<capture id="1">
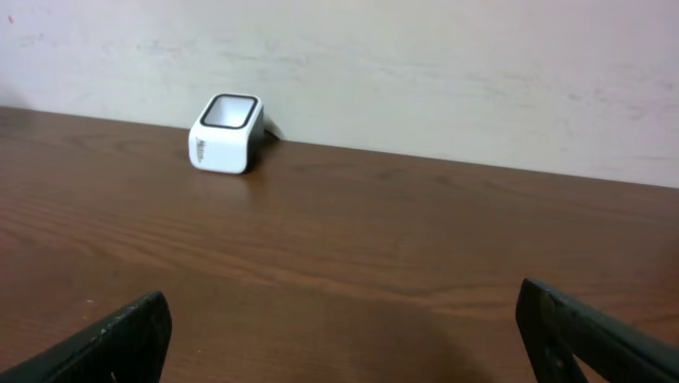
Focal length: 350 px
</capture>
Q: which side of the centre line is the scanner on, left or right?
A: Left
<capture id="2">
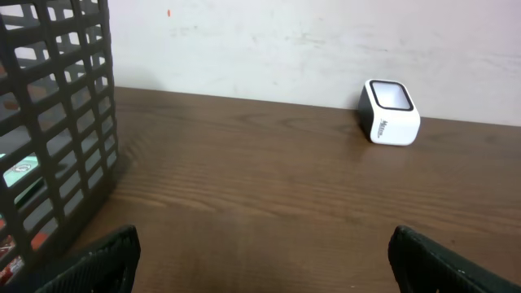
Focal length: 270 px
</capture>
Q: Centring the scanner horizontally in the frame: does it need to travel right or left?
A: Left
